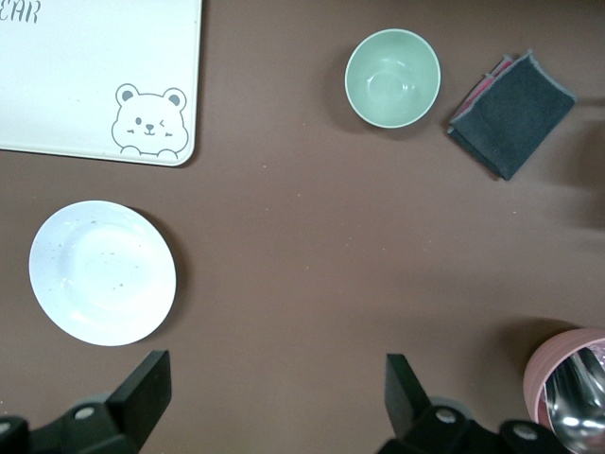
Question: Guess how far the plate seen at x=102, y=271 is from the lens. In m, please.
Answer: 0.574 meters

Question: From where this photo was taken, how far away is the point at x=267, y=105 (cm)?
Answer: 52.6 centimeters

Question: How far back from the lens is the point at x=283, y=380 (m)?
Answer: 0.593 meters

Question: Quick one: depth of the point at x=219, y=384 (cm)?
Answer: 60.0 centimeters

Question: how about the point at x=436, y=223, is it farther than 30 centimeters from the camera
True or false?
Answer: true

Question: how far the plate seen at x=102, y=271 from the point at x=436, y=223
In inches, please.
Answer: 20.5 inches

